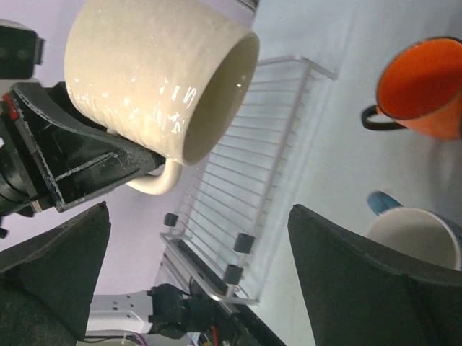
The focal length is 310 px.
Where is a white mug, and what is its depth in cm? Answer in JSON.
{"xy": [162, 57], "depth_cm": 15.1}
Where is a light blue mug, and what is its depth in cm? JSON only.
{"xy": [410, 230], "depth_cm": 30.2}
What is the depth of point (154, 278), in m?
0.94
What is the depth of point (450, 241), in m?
0.32
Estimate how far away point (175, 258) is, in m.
0.86
